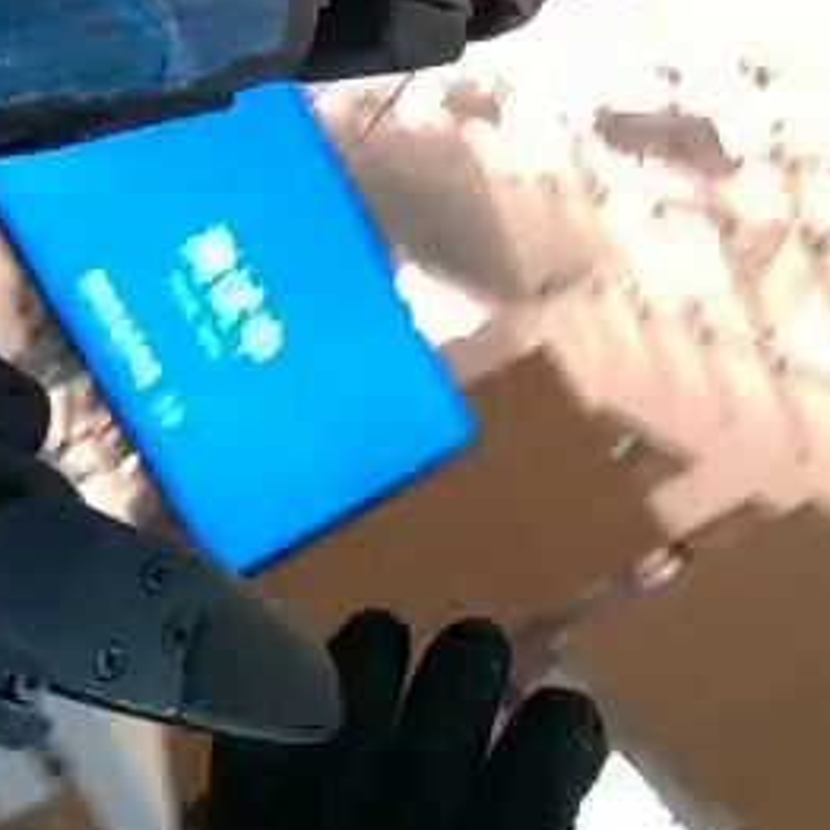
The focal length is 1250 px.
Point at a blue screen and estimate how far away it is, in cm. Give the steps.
Position in the image: (239, 327)
Edge pixels: (94, 382), (369, 219)
Span in the image = √((369 − 94)² + (382 − 219)²) = 320 px
Actual span ≈ 33.2 cm
Depth = focal length × actual span ÷ span in the image = 1250 × 33.2 ÷ 320 = 129.7 cm
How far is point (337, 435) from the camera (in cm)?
133.4
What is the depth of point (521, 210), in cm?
564.8
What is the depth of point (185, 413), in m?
1.294
